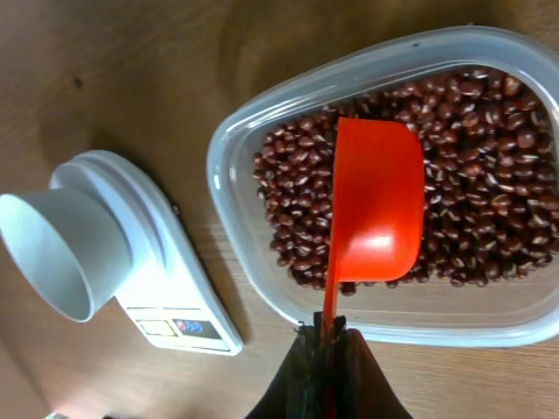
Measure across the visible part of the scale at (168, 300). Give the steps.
True span: about 22.2 cm
Edges: (84, 152), (203, 352)
Span in the image = sqrt((203 - 84)^2 + (352 - 152)^2) = 233 px
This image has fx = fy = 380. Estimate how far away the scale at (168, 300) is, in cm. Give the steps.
Depth = focal length * true span / span in the image = 380 * 22.2 / 233 = 36.2 cm
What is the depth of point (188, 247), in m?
0.33
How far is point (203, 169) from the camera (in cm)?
29.7
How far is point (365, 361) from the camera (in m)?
0.07
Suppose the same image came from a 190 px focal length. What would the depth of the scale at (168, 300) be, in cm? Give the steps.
Depth = focal length * true span / span in the image = 190 * 22.2 / 233 = 18.1 cm
